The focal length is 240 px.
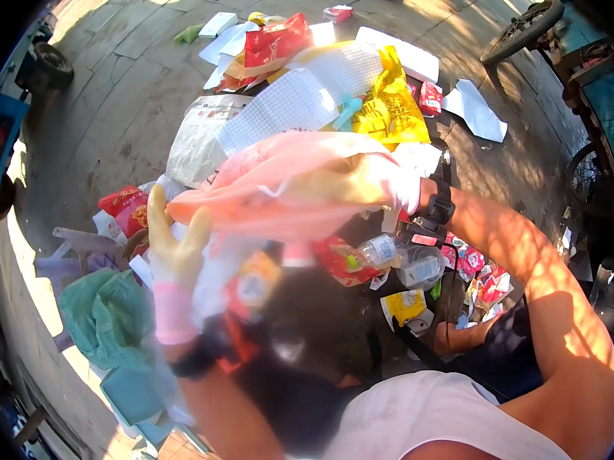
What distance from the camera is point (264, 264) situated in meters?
0.539

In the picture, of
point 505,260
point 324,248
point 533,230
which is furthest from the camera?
point 324,248

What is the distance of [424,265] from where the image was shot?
1.944ft

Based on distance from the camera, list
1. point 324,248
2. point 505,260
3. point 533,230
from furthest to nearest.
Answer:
1. point 324,248
2. point 505,260
3. point 533,230

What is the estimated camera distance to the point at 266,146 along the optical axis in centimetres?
28.4

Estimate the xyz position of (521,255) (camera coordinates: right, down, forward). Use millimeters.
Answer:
(289, 29, 220)

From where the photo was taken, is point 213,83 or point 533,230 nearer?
point 533,230

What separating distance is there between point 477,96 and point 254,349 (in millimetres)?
1102

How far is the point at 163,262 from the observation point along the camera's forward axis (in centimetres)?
23.4

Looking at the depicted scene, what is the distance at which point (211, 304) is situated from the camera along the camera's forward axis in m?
0.540

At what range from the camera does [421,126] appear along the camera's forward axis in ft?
1.829

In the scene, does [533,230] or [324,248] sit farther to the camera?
[324,248]

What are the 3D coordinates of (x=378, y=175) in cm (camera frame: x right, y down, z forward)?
(8.3, -6.5, 26.3)

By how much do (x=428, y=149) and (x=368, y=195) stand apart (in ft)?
1.337

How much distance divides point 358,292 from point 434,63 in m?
0.808

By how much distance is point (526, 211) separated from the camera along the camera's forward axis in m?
0.618

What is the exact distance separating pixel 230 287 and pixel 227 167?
0.344 m

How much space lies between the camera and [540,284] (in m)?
0.177

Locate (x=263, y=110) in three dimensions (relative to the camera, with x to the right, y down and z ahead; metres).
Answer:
(-0.106, -0.283, 0.503)

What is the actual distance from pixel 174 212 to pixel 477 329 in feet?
2.108

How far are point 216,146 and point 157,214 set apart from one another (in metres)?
0.331

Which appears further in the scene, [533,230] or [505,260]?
[505,260]

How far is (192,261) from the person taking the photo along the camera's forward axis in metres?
0.247
